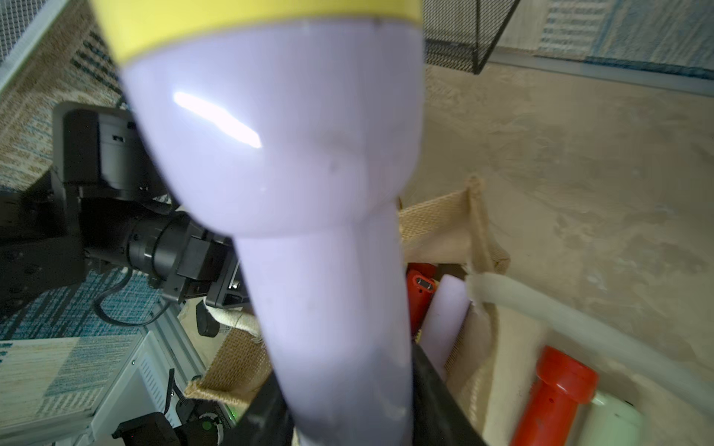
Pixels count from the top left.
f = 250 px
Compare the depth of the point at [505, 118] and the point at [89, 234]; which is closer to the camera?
the point at [89, 234]

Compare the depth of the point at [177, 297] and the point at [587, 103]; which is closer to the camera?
the point at [177, 297]

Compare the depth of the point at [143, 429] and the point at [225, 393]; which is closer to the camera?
the point at [225, 393]

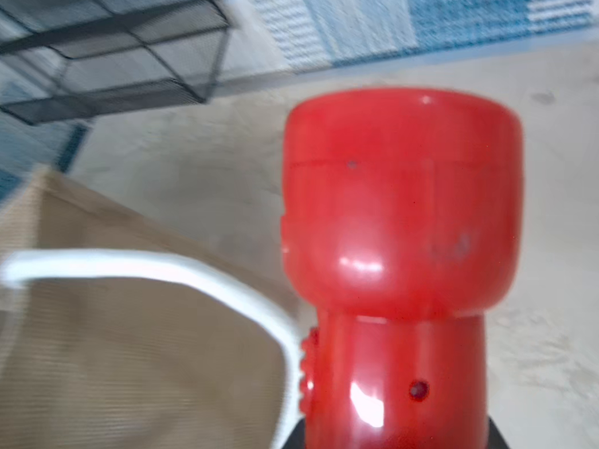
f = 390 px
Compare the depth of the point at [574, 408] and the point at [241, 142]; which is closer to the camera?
the point at [574, 408]

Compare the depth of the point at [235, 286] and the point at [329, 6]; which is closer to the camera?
the point at [235, 286]

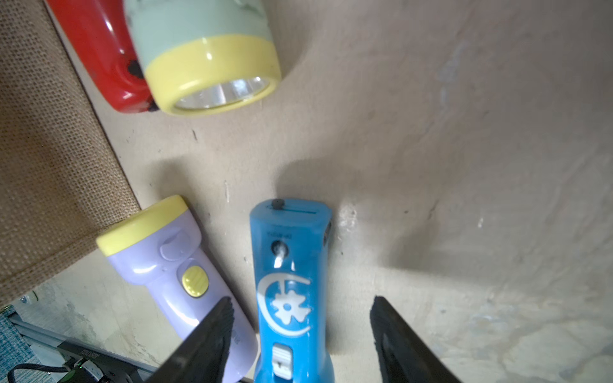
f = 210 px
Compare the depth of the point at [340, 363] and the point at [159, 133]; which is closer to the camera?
the point at [159, 133]

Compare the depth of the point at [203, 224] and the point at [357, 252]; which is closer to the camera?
the point at [357, 252]

